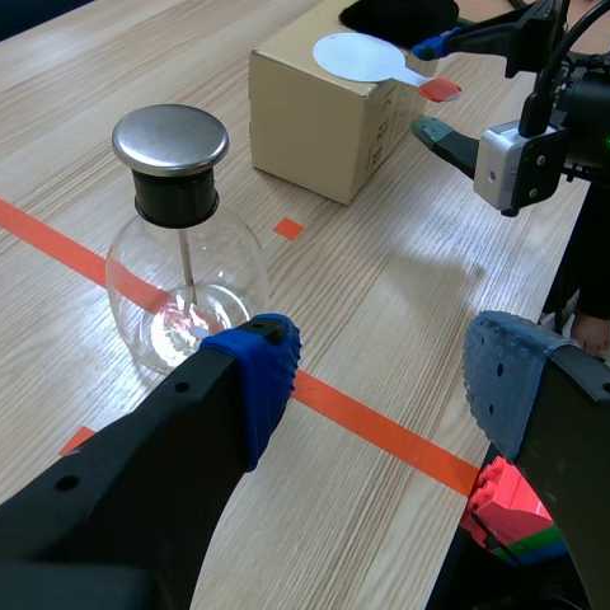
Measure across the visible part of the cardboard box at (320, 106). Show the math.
Real size ≈ 13.0 cm
Edge pixels: (270, 39), (371, 175)
Size in pixels = √((371 - 270)² + (175 - 39)²) = 169 px
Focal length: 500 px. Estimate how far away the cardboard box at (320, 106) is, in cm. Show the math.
Distance from the camera = focal length · real size / size in pixels = 500 · 13.0 / 169 = 38.5 cm
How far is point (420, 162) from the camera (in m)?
0.468
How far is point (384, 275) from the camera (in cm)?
38.5
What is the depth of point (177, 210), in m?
0.231
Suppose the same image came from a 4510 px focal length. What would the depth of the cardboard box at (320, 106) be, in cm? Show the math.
Distance from the camera = focal length · real size / size in pixels = 4510 · 13.0 / 169 = 346.9 cm
